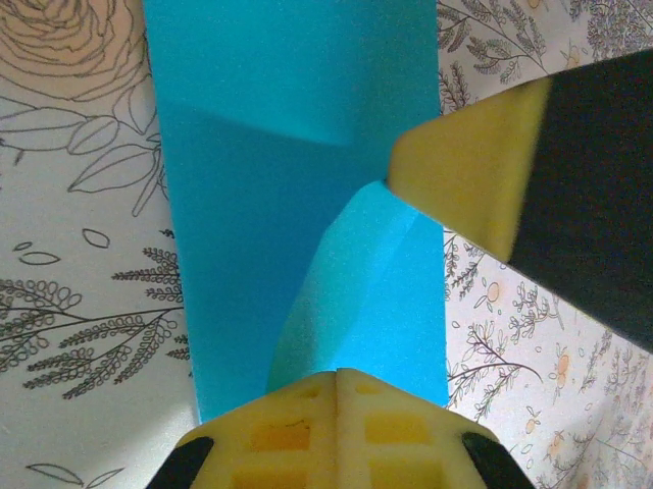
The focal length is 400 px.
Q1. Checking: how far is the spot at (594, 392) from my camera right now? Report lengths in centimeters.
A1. 26.1cm

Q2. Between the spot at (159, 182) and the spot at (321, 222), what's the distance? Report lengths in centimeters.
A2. 4.5cm

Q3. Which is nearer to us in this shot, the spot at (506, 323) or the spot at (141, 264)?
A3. The spot at (141, 264)

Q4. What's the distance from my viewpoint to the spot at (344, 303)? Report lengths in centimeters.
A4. 12.2cm

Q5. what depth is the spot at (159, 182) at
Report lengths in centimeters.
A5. 8.8cm

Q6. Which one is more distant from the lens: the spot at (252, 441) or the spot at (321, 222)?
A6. The spot at (321, 222)

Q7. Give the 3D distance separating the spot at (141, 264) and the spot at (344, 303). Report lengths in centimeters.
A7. 5.9cm

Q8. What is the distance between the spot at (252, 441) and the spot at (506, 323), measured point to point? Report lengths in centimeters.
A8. 15.1cm

